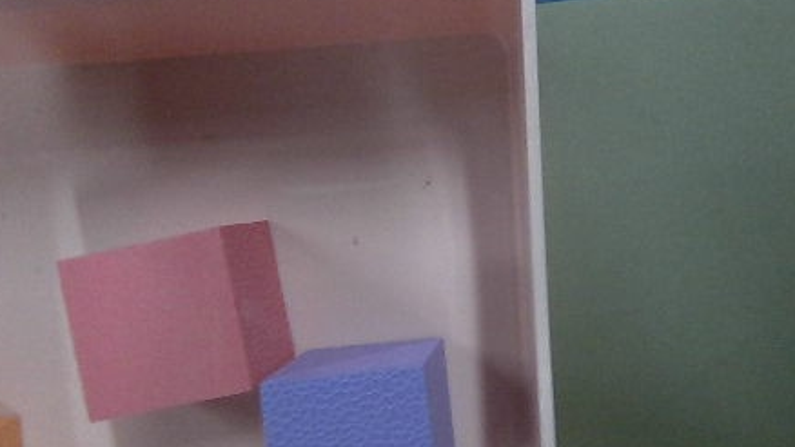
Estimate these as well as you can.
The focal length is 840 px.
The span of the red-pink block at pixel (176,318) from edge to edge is 81 millimeters.
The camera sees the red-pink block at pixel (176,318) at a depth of 305 millimeters.
